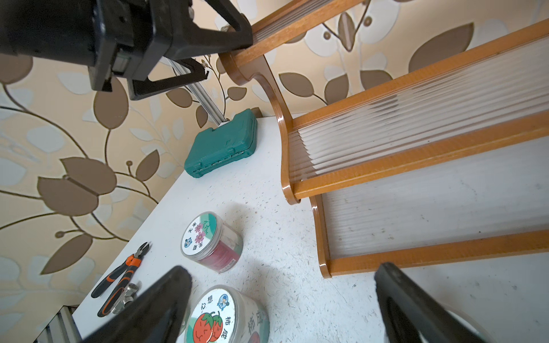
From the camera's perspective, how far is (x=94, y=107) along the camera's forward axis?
54.6 cm

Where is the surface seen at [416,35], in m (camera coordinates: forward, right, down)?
(0.364, 0.261, -0.235)

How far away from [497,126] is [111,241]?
34.45 inches

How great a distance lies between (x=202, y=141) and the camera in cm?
67.2

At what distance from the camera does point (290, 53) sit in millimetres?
485

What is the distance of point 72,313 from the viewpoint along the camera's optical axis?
514 millimetres

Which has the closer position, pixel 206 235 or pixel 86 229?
pixel 206 235

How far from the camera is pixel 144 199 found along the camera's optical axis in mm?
663

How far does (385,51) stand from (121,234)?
2.862ft

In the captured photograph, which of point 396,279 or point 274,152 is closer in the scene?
point 396,279

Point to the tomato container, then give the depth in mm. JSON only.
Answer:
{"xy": [220, 317], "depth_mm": 245}

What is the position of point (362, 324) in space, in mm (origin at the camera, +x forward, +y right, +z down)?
(249, 108, 190)

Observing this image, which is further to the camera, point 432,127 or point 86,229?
point 86,229

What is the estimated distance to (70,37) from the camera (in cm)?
12.0

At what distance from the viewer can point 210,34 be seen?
15.3 centimetres

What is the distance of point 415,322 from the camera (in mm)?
68

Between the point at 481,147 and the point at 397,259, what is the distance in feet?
0.54

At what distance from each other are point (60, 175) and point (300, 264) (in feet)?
2.12
